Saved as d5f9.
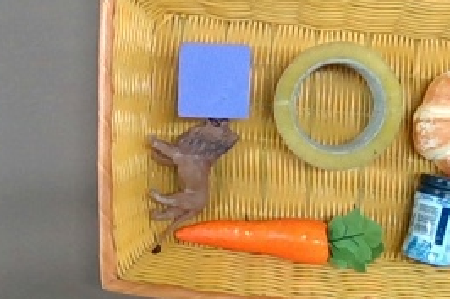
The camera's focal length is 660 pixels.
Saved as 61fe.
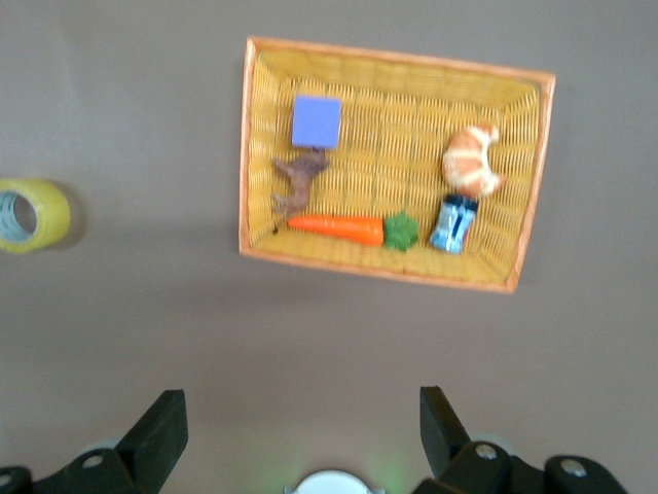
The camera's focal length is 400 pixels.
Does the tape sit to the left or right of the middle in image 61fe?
left
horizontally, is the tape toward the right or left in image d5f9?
right
